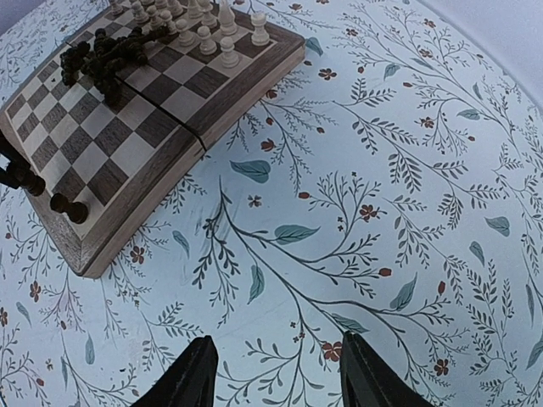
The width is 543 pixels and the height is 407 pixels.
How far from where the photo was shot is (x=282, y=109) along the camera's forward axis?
0.248m

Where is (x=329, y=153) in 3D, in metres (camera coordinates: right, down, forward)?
(0.046, -0.040, 0.232)

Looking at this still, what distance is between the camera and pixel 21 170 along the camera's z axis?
15.4cm

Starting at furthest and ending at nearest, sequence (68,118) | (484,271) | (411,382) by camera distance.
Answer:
1. (68,118)
2. (484,271)
3. (411,382)

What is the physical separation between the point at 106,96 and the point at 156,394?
24.8 centimetres

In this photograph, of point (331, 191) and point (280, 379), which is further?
point (331, 191)

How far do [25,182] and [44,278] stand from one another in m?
0.098

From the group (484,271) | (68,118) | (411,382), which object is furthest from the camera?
(68,118)

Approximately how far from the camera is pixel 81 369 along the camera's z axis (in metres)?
0.176

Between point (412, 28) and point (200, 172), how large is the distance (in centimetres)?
31.0

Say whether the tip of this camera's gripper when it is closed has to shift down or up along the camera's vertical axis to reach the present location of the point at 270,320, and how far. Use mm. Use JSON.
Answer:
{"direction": "down", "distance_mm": 30}

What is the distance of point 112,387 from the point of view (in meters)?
0.172

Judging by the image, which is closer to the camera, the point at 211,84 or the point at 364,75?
the point at 211,84

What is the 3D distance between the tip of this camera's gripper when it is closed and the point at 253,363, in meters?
0.107

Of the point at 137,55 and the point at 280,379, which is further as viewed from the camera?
the point at 137,55

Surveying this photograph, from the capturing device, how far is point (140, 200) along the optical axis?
0.198 m

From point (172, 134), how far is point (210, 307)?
13.4 cm

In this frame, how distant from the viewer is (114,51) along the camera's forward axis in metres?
0.239

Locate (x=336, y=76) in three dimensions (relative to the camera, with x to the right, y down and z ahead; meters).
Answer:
(0.062, -0.122, 0.260)

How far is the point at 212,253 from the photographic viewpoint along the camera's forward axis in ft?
0.682

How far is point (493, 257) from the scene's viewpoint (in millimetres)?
196

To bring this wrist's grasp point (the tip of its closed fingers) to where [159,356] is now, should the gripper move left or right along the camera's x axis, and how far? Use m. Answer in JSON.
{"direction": "left", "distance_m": 0.085}

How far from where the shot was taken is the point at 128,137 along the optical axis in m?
0.215

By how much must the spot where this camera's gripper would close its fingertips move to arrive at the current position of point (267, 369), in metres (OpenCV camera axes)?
(-0.005, 0.064, 0.085)

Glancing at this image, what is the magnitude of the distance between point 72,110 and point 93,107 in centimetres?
2.9

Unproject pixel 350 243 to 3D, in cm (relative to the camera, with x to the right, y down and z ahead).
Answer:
(5.7, 3.1, 20.6)

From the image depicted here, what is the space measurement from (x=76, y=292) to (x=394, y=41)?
41.1 cm
